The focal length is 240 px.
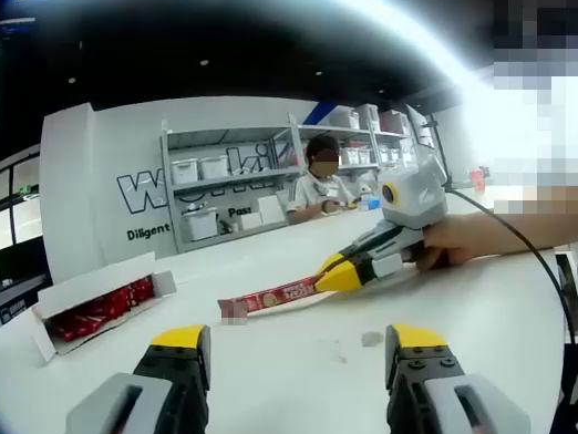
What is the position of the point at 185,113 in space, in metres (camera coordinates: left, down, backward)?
(1.316, -1.287, -2.526)

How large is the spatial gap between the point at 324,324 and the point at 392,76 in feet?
14.050

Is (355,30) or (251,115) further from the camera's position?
(251,115)

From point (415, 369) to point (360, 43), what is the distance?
3.435m

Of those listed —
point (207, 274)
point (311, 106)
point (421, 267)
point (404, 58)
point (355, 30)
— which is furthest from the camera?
point (311, 106)

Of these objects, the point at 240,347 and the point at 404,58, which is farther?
the point at 404,58

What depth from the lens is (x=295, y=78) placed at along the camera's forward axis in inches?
118.98

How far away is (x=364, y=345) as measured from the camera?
0.160 m

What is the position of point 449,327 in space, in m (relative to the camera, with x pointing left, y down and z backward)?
(-0.129, 0.091, -0.143)

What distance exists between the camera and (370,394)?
0.107m

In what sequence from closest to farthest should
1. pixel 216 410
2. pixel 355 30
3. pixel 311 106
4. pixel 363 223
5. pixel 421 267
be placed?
pixel 216 410 < pixel 421 267 < pixel 363 223 < pixel 355 30 < pixel 311 106

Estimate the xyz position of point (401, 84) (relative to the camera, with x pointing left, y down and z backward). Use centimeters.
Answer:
(-201.7, -246.9, -345.3)

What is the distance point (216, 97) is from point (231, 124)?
46.4 centimetres

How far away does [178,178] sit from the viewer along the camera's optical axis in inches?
79.78

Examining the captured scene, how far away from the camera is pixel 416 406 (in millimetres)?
43

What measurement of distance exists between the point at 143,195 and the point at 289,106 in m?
2.458

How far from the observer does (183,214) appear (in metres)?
2.084

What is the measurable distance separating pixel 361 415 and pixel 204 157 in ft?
9.349

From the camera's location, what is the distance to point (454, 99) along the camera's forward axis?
333.8cm

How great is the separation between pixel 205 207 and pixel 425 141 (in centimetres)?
224.2

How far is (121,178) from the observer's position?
2055mm

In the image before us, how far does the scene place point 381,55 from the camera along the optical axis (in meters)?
2.648

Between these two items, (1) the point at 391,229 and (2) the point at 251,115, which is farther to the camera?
(2) the point at 251,115
